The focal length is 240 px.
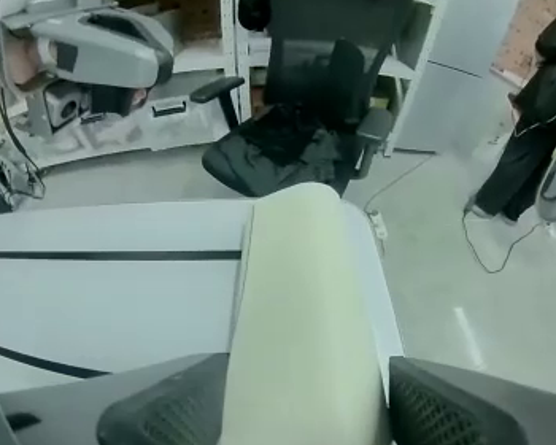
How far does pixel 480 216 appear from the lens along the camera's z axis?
1.211 meters

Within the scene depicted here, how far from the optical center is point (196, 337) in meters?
0.120

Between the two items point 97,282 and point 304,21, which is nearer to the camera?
point 97,282

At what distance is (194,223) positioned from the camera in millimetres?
170

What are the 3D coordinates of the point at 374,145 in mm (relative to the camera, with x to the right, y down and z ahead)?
(243, -203, 574)

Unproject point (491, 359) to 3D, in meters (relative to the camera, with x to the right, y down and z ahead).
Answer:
(0.940, 0.612, 0.715)

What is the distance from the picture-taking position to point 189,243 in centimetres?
15.8

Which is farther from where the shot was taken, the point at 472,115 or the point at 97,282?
the point at 472,115

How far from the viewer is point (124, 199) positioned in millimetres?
1294

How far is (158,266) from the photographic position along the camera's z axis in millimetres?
148

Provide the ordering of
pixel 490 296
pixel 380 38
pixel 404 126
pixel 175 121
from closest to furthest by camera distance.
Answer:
pixel 380 38 → pixel 490 296 → pixel 175 121 → pixel 404 126

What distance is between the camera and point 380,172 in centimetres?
145.8

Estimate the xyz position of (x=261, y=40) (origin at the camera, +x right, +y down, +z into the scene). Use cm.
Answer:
(-10.5, -89.4, 104.6)

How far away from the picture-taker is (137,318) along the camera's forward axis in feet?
0.413

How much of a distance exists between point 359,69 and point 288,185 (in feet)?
1.705

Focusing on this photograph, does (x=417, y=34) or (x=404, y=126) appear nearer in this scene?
(x=417, y=34)

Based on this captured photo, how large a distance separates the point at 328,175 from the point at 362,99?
38.3 centimetres

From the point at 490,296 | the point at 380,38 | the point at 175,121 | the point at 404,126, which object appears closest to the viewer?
the point at 380,38

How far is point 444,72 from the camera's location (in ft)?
3.620

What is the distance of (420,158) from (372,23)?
3.888ft

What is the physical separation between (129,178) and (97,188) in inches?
8.78

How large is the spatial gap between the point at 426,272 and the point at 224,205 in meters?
1.151

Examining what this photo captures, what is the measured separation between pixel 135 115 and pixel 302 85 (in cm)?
88.9
